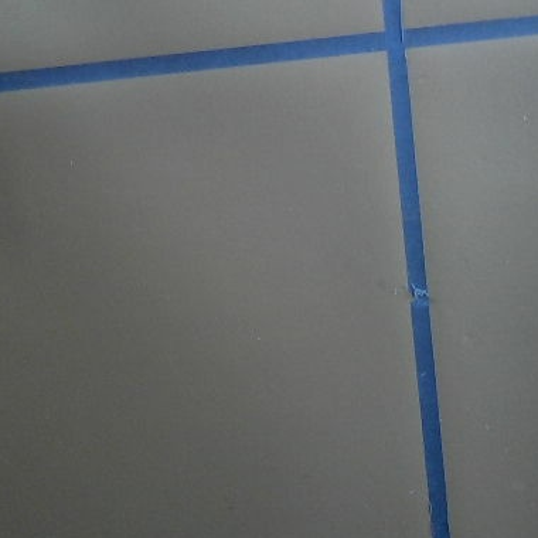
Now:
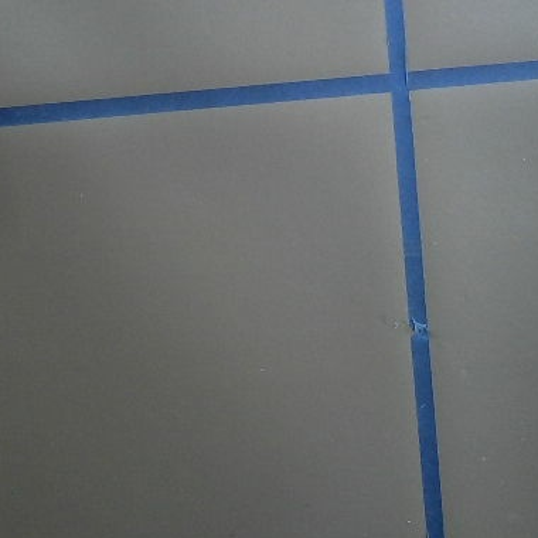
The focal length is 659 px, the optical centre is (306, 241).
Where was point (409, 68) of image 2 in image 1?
[405, 26]
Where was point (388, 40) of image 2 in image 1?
out of view
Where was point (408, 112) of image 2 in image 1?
[404, 71]
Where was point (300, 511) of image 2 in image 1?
[300, 481]
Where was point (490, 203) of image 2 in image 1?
[490, 163]
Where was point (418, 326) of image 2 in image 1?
[417, 292]
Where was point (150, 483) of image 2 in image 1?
[148, 454]
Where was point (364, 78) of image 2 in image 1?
[358, 37]
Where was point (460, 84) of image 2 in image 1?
[458, 41]
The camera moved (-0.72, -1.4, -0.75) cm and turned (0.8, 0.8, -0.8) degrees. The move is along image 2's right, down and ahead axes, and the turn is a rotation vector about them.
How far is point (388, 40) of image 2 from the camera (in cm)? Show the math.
Same point in image 1: out of view, so can't triangulate
Estimated depth ≈ 34.7 cm
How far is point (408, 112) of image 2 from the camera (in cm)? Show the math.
Same point in image 1: (404, 71)
Lens distortion: small
Corrected for the turn = (404, 71) rotated by (-0.8, -0.8, 0.8) degrees = (397, 82)
Disparity in y = 82 - 112 = -30 px
Pixels from centre = 82 - 241 = -159 px
Depth = (focal length * move down - pixels from centre * move ahead) / disparity = (659 * (-1.4) - (-159) * (-0.75)) / (-30) = (-922.6 - 119.25) / (-30) = -1041.85 / (-30) = 34.7 cm
